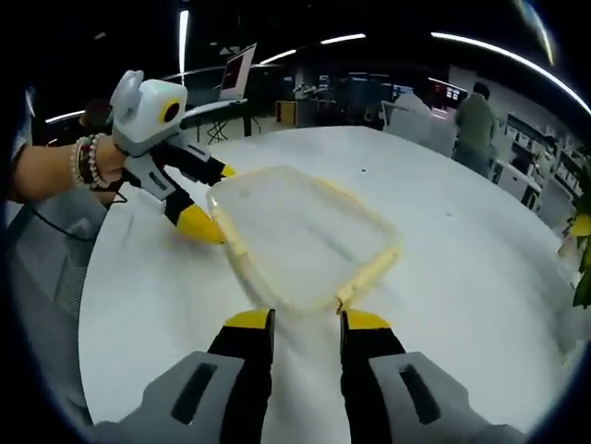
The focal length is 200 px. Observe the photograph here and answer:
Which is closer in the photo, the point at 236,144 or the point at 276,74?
the point at 236,144

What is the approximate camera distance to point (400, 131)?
1099 mm

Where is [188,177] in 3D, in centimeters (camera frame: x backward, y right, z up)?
(-22.1, -15.0, 6.4)

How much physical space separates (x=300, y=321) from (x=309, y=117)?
223.70 inches

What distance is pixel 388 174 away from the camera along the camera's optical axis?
16.53 inches

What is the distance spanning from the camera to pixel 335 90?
4.386 metres

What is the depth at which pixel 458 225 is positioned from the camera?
0.883 ft

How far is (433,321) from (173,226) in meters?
0.360

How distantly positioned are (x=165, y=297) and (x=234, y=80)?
2.788 feet

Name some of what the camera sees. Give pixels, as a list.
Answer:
- container (300,236)

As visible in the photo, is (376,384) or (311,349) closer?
(376,384)

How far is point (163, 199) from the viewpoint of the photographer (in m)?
0.146

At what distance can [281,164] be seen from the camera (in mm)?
440

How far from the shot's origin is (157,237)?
0.764ft

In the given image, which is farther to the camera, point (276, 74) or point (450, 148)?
point (276, 74)

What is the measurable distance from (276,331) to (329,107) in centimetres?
574.5

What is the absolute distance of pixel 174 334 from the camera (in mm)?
130

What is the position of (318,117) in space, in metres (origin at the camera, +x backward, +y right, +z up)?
(-4.995, 0.442, 3.111)
